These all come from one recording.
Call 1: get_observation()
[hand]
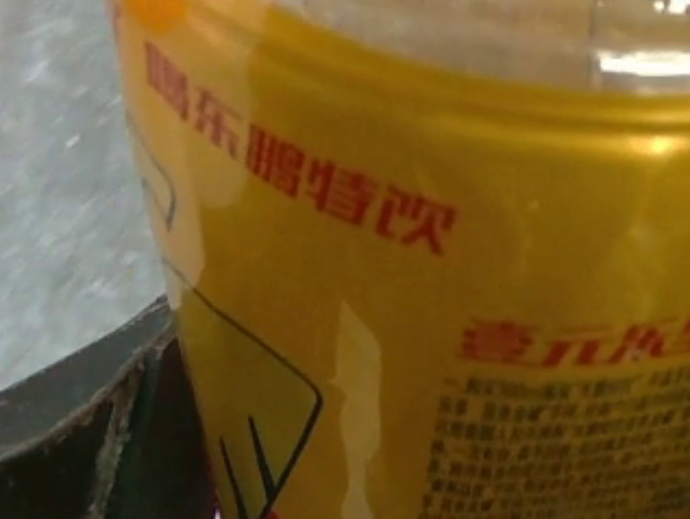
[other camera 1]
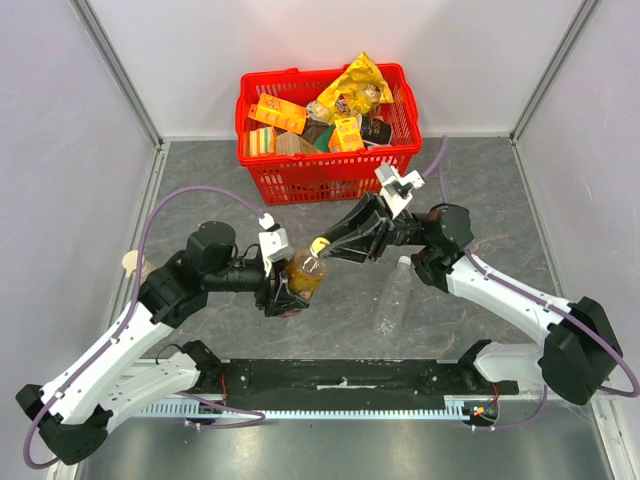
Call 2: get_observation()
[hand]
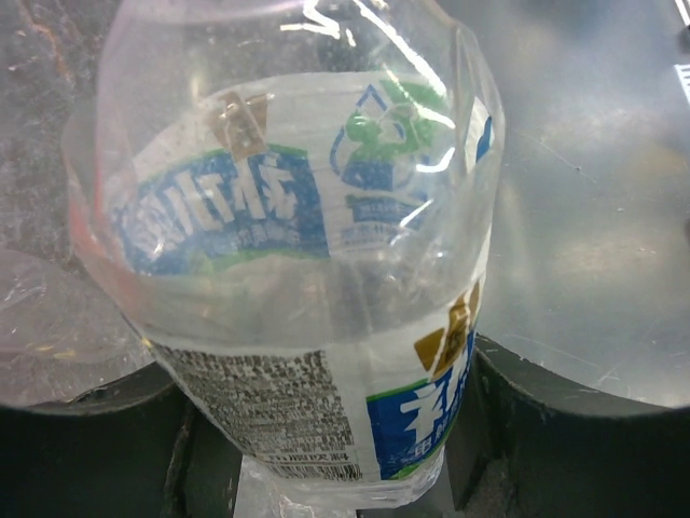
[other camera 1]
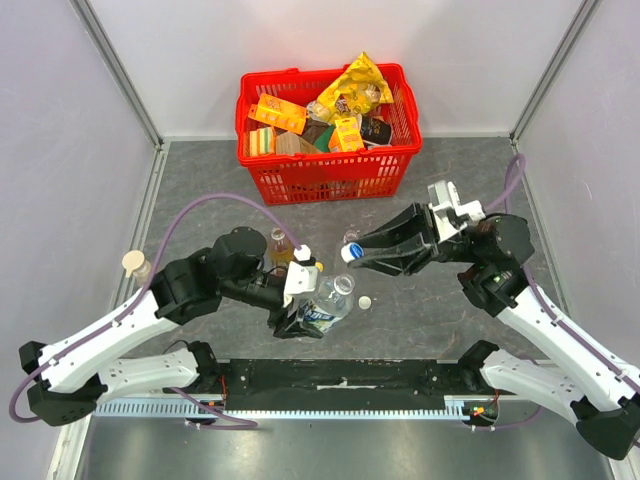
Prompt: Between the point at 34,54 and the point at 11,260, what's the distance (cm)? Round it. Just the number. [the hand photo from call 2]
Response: 24

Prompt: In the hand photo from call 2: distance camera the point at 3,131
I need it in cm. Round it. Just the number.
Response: 44

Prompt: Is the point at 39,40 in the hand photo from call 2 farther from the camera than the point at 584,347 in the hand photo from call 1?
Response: yes

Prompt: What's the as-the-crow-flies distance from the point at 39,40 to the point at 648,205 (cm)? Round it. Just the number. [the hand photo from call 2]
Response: 72

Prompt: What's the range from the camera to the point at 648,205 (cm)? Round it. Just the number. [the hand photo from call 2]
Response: 48

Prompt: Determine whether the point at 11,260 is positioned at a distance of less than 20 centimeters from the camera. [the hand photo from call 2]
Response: no

